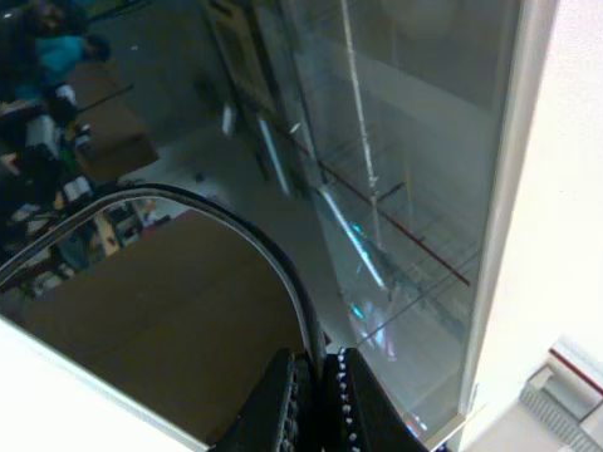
Work out how far pixel (462, 363) is from the camera's viewpoint.
1.86 m.
Which of pixel (583, 199) and pixel (563, 320) is at the greater distance from the camera?
Pixel (563, 320).
Does pixel (563, 193) appear closer to the camera than pixel (464, 412) in this picture? Reply YES or NO.
YES.
Give the depth of pixel (467, 47) relative to the camera.
0.87 m.
How far is pixel (445, 185) from me, looking through this camera?
1.20 m.
How distant is pixel (563, 193) from pixel (445, 185)?
0.36 m.
Not the pixel distance, the real one: how far is pixel (462, 363) from pixel (467, 47)?
1.49 m.
